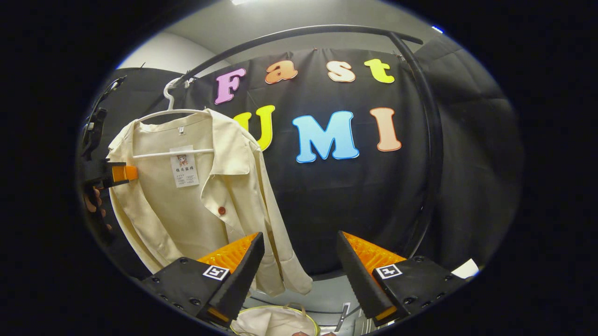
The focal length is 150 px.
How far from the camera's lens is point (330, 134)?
2.563ft

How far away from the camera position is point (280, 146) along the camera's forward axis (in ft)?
2.696

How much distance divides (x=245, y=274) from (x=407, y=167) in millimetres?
946

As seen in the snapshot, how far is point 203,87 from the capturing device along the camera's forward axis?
0.869 m

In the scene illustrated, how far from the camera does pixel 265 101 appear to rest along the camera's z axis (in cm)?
81.9

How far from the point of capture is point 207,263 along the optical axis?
7.1cm

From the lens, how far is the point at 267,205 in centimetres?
30.6

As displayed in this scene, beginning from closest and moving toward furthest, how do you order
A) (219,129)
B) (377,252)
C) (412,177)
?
(377,252) < (219,129) < (412,177)

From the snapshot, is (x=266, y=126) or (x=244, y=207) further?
(x=266, y=126)

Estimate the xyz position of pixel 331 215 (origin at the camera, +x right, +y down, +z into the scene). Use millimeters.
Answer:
(185, 295, 828)

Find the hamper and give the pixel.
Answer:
(273,322)

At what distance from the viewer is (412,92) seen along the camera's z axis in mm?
611

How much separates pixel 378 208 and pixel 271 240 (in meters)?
0.731

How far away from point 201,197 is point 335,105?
2.701ft

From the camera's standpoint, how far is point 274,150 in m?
0.827

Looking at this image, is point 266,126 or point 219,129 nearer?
point 219,129

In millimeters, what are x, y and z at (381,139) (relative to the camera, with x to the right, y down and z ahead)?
(462, -207, 740)

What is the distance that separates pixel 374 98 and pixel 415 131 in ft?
1.101
